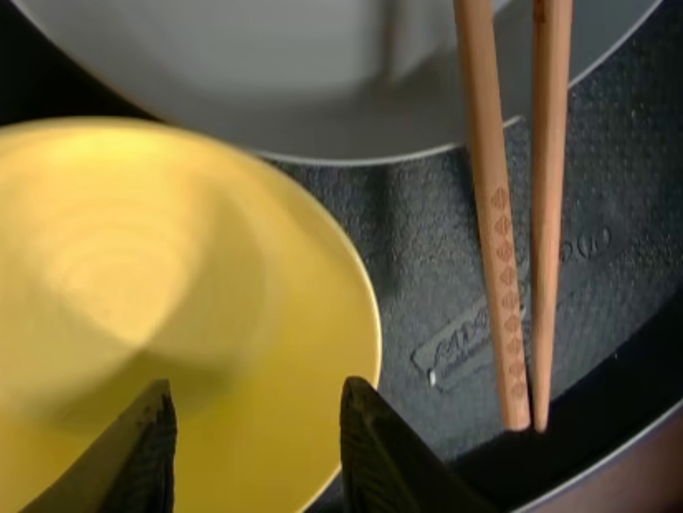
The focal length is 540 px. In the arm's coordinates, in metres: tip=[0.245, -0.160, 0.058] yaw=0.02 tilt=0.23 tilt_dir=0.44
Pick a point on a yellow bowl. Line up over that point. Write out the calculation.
Yellow bowl: pixel (86, 255)
Going straight down, the gripper lands at: (216, 265)
Gap right in the image ≈ -0.035 m
Gap up in the image ≈ 0.004 m
Image right, in the arm's axes = (cos(yaw), sin(yaw)) = (cos(0.02), sin(0.02)) = (1.000, 0.020)
Image up, in the arm's axes = (-sin(yaw), cos(yaw)) = (-0.020, 1.000)
Move = gap right * image right + gap up * image up = -0.035 * (1.000, 0.020) + 0.004 * (-0.020, 1.000) = (-0.035, 0.003) m
Goal = tip + move = (0.245, -0.160) + (-0.035, 0.003) = (0.210, -0.157) m
Length of the move = sqrt((-0.035)^2 + 0.003^2) = 0.035 m
Lined up to begin with (within 0.02 m)? 0.035 >= 0.02, so no
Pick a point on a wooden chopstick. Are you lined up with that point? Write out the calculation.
Wooden chopstick: pixel (495, 199)
Going straight down, the gripper lands at: (216, 265)
Gap right in the image ≈ 0.067 m
Gap up in the image ≈ 0.022 m
Image right, in the arm's axes = (cos(yaw), sin(yaw)) = (cos(0.02), sin(0.02)) = (1.000, 0.020)
Image up, in the arm's axes = (-sin(yaw), cos(yaw)) = (-0.020, 1.000)
Move = gap right * image right + gap up * image up = 0.067 * (1.000, 0.020) + 0.022 * (-0.020, 1.000) = (0.067, 0.023) m
Goal = tip + move = (0.245, -0.160) + (0.067, 0.023) = (0.312, -0.137) m
Length of the move = sqrt(0.067^2 + 0.023^2) = 0.071 m
Lined up (within 0.02 m)? 0.071 >= 0.02, so no
